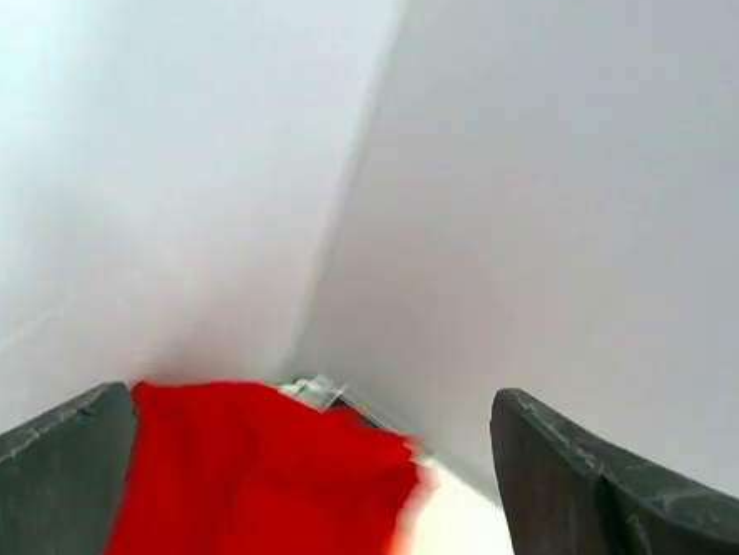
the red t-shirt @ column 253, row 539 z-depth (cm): 42
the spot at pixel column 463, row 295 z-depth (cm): 53
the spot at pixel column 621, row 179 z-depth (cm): 41
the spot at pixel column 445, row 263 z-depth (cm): 52
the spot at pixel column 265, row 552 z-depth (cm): 42
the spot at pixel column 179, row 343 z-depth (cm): 41
